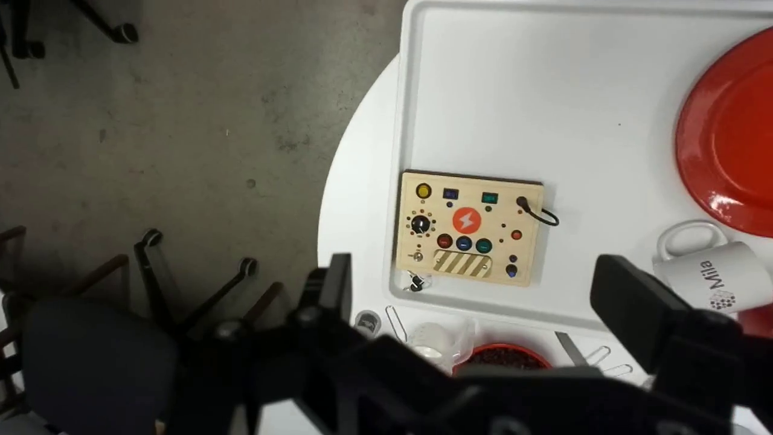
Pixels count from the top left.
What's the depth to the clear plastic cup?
around 27.0 inches
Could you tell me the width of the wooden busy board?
around 7.9 inches
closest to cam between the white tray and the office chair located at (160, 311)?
the white tray
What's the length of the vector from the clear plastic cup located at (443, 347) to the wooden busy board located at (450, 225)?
around 7.6 inches
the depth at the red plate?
around 21.4 inches
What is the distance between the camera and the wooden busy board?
around 25.6 inches
